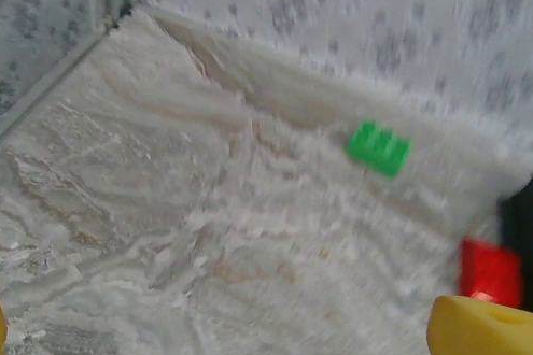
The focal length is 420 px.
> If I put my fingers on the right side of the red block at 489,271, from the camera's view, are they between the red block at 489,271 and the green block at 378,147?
no
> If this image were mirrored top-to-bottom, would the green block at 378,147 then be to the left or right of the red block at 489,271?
left
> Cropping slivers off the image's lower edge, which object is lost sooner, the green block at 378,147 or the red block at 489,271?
the red block
